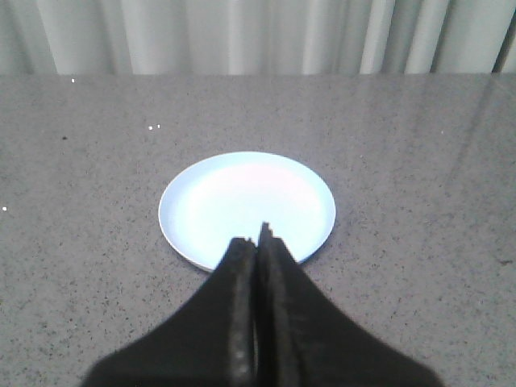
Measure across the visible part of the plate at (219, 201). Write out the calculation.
Real size ~ 18.3 cm
Opposite edges: (158, 217), (333, 200)
Size in pixels = sqrt((333 - 158)**2 + (217 - 200)**2) = 176 px
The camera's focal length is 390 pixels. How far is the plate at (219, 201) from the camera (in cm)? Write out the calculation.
Distance = focal length * real size / size in pixels = 390 * 18.3 / 176 = 40.6 cm
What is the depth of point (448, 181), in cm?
47.5
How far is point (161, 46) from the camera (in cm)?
68.5
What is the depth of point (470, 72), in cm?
74.2
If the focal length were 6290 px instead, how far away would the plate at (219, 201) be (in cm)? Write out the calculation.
Distance = focal length * real size / size in pixels = 6290 * 18.3 / 176 = 654.0 cm
